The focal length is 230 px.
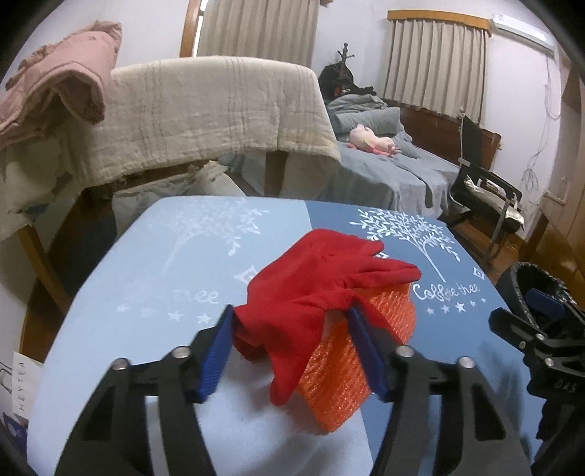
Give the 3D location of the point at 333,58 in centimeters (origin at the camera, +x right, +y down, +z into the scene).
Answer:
(55.7, -260.5, 218.8)

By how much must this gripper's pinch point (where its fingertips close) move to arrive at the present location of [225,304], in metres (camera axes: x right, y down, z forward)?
(-0.061, 0.015, 0.064)

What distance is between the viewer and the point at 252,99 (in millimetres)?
469

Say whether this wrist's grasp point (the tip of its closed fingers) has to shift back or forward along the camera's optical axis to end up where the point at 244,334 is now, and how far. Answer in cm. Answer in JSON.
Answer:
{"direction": "back", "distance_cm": 2.1}

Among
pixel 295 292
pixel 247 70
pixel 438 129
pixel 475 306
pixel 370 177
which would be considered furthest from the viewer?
pixel 438 129

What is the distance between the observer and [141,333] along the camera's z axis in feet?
0.498

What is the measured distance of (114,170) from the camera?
0.376 meters

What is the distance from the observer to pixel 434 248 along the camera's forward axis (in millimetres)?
317

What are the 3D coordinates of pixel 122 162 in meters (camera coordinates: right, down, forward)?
(-0.395, -0.202, 0.379)

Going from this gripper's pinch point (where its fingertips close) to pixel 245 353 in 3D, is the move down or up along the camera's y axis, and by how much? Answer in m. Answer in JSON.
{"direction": "down", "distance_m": 0.040}

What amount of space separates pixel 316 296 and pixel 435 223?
404 millimetres

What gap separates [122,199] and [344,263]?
1.913 meters

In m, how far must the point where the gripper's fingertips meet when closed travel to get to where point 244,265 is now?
0.122

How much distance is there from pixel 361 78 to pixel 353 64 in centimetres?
27.6

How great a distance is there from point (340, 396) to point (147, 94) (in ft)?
1.942

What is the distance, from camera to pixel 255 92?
1.505 ft

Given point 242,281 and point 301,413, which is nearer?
point 301,413

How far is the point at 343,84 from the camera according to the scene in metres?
2.301

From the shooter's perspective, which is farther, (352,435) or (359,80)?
(359,80)

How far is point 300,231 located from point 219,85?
0.418 m

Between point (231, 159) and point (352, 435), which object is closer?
point (352, 435)

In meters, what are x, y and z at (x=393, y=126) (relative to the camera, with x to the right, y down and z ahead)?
(0.764, -0.936, 1.389)

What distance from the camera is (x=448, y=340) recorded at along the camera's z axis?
0.580 ft

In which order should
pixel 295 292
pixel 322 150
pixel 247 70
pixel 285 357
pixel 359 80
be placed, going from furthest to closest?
pixel 359 80, pixel 322 150, pixel 247 70, pixel 295 292, pixel 285 357

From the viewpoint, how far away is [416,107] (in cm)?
209.1

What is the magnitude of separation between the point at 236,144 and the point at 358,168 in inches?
22.79

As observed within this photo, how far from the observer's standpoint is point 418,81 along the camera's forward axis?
1.875m
